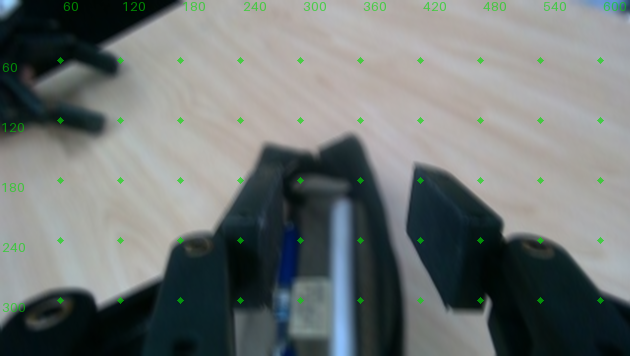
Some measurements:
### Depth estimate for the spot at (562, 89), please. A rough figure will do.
The distance from the camera to the spot at (562, 89) is 271mm.

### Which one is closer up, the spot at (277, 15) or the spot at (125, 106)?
Between the spot at (125, 106) and the spot at (277, 15), the nearer to the camera turns out to be the spot at (125, 106).

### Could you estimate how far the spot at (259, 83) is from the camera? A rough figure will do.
The distance from the camera to the spot at (259, 83) comes out to 330mm.

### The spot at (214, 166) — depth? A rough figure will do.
The scene depth at the spot at (214, 166) is 277mm.

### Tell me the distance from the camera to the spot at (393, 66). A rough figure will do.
From where the picture was taken, the spot at (393, 66) is about 317mm away.

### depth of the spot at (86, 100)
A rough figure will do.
In this image, the depth of the spot at (86, 100) is roughly 358mm.

